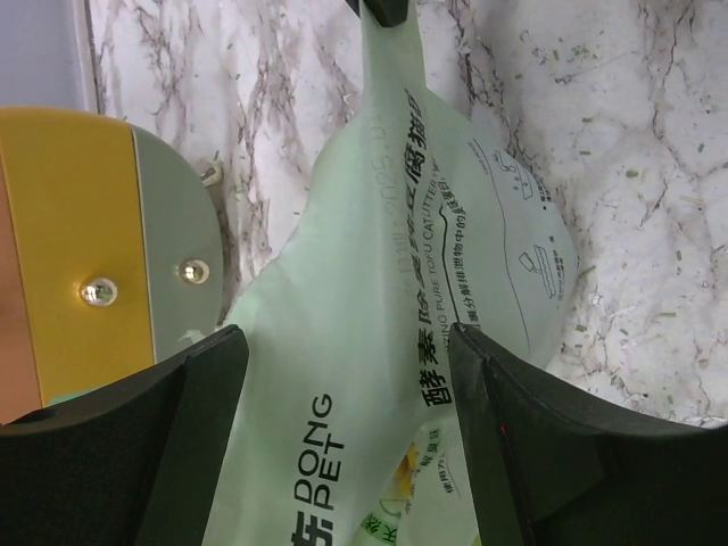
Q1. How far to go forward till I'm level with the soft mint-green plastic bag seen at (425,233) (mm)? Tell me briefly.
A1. 32 millimetres ahead.

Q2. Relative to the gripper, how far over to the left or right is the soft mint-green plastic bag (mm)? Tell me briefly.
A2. Around 28 millimetres right.

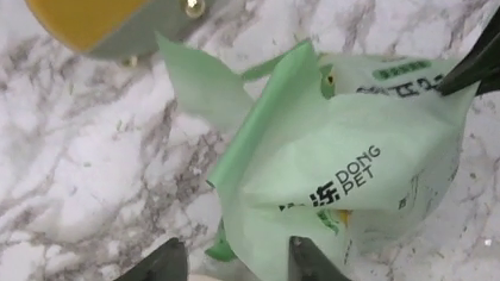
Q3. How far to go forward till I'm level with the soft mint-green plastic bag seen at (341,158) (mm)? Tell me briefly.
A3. 96 millimetres ahead.

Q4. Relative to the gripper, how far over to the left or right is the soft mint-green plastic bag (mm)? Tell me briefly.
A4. Around 53 millimetres right.

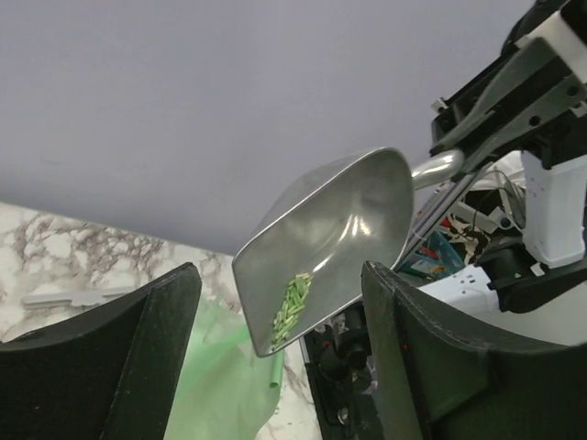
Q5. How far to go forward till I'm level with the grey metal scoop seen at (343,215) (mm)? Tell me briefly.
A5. 57 millimetres ahead.

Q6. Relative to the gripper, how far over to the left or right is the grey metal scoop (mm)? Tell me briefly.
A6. Around 35 millimetres right.

